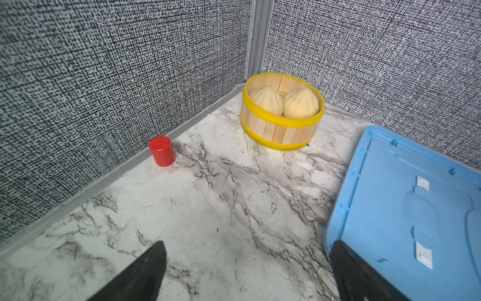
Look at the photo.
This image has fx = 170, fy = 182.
<question>Which is longer when measured in real life, the red cup or the yellow steamer basket seen at 279,133? Format: JSON</question>
<answer>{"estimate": "yellow steamer basket"}</answer>
<question>To get the red cup onto the blue lid, is the required image direction down or up? Format: JSON</question>
<answer>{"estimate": "down"}</answer>
<question>Keeping the yellow steamer basket seen at 279,133 where it is, which way must the blue lid be moved to reach it, right or left? Format: JSON</question>
<answer>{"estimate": "left"}</answer>
